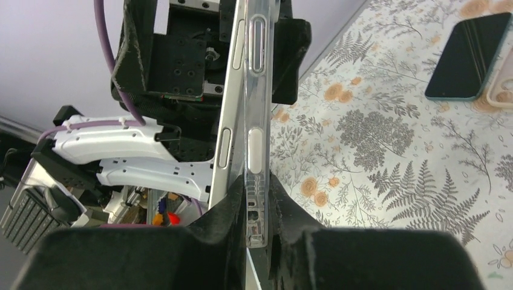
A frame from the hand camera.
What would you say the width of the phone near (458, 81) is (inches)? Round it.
3 inches
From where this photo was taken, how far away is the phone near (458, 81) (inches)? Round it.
15 inches
